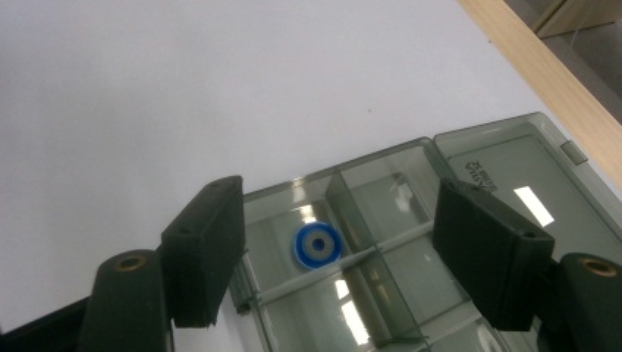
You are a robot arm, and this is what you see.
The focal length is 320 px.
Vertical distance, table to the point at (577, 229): 0 mm
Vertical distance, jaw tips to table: 94 mm
